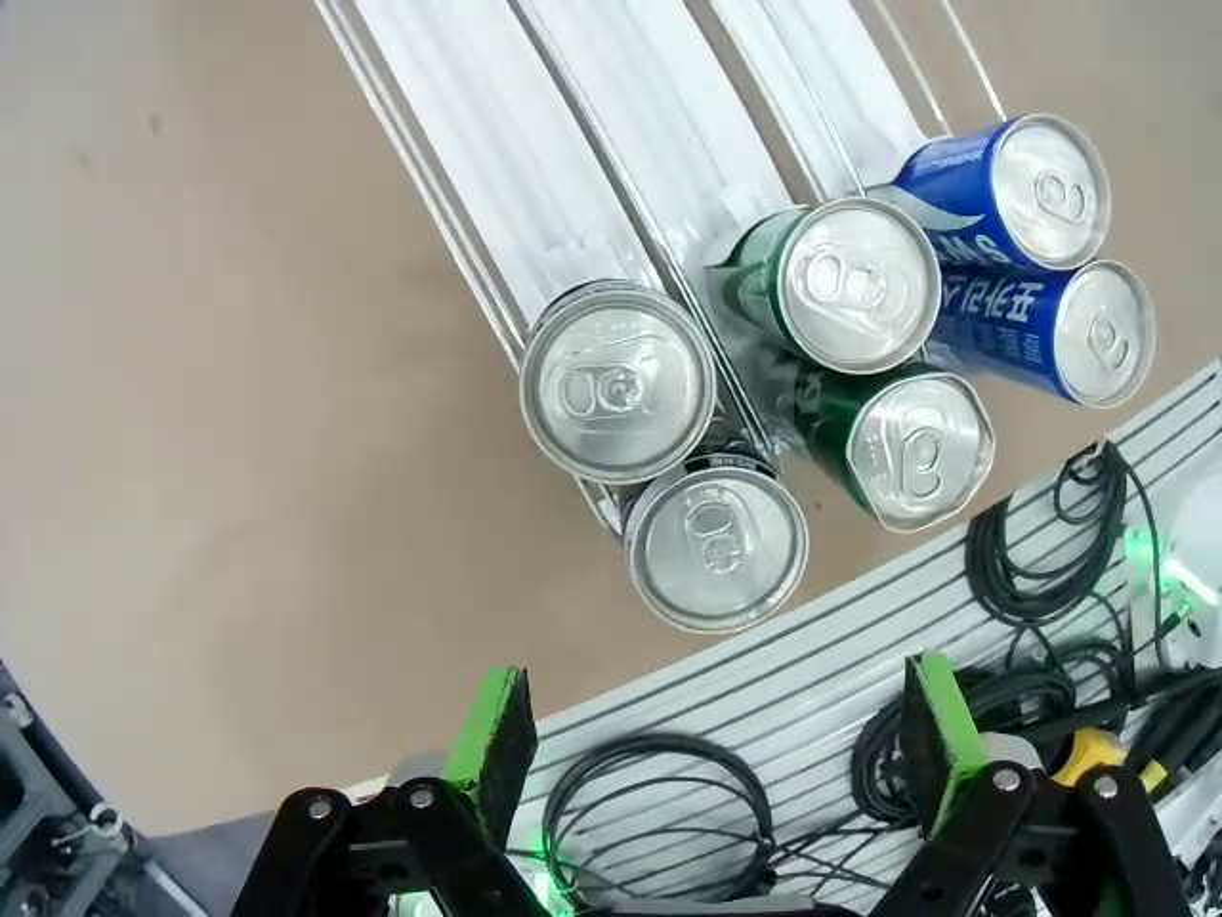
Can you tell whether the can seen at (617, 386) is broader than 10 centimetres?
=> no
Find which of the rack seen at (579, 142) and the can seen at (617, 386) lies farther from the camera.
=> the rack
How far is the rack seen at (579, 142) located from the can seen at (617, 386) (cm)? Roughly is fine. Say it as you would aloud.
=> seventeen centimetres
